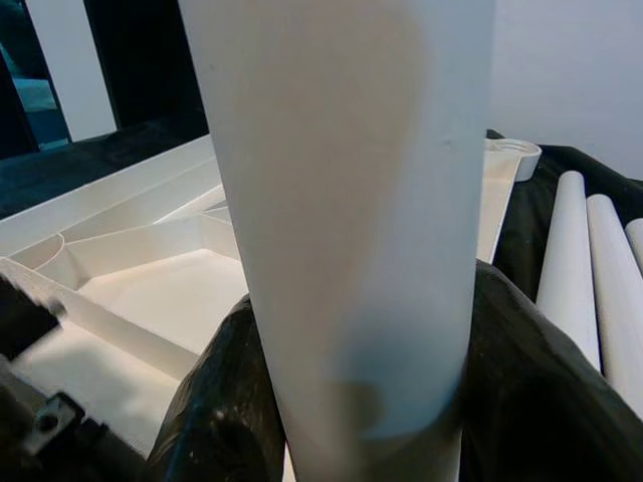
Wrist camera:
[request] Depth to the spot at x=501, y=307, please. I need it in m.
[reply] Around 0.063 metres.
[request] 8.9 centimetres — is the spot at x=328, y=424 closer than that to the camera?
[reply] Yes.
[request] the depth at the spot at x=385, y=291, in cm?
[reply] Estimated at 5.4 centimetres.
